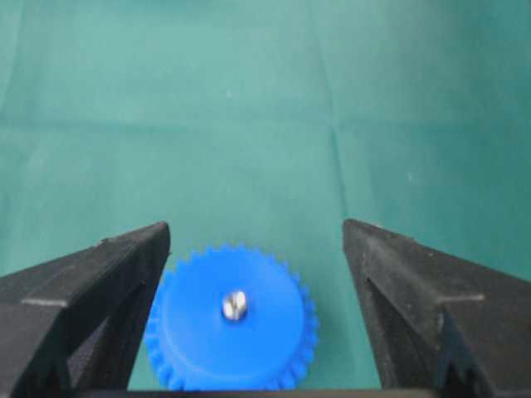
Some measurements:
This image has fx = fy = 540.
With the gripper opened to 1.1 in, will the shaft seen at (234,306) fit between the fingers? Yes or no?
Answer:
Yes.
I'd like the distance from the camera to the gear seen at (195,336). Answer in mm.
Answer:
About 255 mm.
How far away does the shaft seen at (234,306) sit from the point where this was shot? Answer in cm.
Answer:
About 26.1 cm.
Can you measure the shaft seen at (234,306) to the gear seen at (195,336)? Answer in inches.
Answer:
About 0.9 in.
